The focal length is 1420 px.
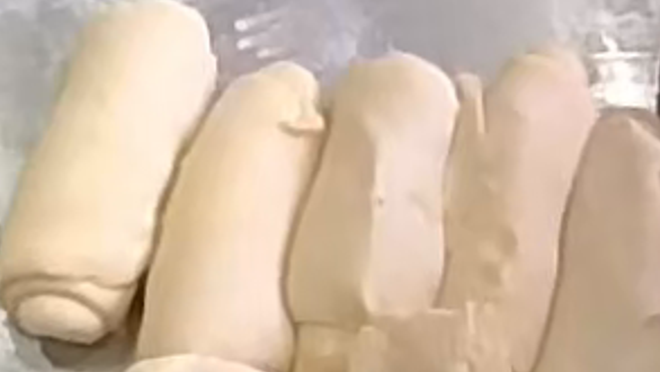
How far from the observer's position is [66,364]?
0.524m

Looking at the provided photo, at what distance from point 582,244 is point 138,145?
168mm

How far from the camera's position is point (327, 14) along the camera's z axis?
1.996 ft

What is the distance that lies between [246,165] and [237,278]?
0.045 m

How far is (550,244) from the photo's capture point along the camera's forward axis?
518 millimetres

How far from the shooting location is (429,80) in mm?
551

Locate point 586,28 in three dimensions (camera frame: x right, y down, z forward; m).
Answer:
(0.114, -0.070, 0.622)

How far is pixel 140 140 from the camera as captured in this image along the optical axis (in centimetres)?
53.6

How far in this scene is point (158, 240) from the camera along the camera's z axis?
520 millimetres

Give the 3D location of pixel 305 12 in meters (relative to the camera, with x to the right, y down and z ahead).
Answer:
(-0.010, -0.074, 0.609)

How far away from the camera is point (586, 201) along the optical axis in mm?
526

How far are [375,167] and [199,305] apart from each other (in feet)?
0.263

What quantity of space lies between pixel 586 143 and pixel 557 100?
0.021 metres

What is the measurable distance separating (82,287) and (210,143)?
0.075 metres

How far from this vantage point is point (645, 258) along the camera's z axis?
0.504m

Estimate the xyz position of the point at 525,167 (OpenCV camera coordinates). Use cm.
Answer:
(7.4, -0.7, 52.9)

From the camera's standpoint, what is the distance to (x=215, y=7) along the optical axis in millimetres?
610
